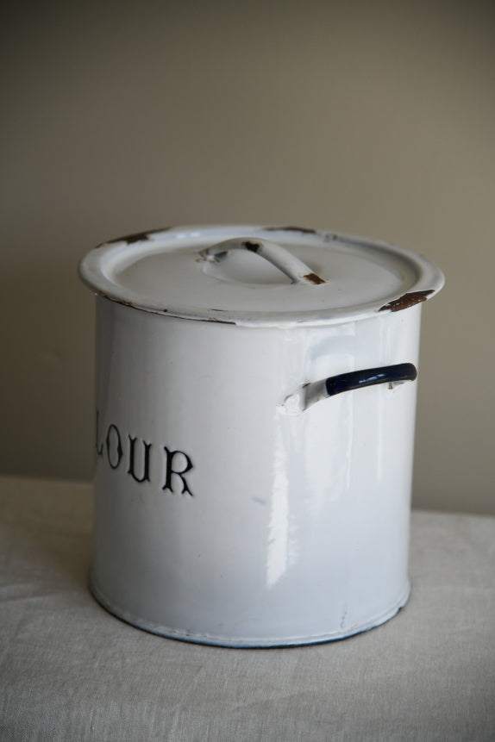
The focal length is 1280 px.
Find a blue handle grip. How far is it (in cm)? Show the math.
Pixel: (370, 377)
Edge pixels: (325, 386), (416, 370)
Apparent span = √((416 − 325)² + (386 − 370)²) = 92 px
Actual span ≈ 6.9 cm
Depth = focal length × actual span / apparent span = 1280 × 6.9 / 92 = 96.0 cm
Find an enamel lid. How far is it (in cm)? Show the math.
Pixel: (258, 275)
Edge pixels: (79, 270), (441, 280)
Apparent span = √((441 − 79)² + (280 − 270)²) = 362 px
Actual span ≈ 28.8 cm
Depth = focal length × actual span / apparent span = 1280 × 28.8 / 362 = 101.8 cm
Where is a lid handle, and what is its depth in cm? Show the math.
Pixel: (268, 255)
Edge pixels: (202, 250), (326, 282)
Apparent span = √((326 − 202)² + (282 − 250)²) = 128 px
Actual span ≈ 10.1 cm
Depth = focal length × actual span / apparent span = 1280 × 10.1 / 128 = 101.0 cm
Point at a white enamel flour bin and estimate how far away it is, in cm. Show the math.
Pixel: (253, 429)
Edge pixels: (242, 646), (263, 229)
Apparent span = √((263 − 242)² + (646 − 229)²) = 418 px
Actual span ≈ 32.4 cm
Depth = focal length × actual span / apparent span = 1280 × 32.4 / 418 = 99.2 cm
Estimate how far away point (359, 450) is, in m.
0.992
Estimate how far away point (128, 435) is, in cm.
99.9
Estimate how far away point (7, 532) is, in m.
1.186
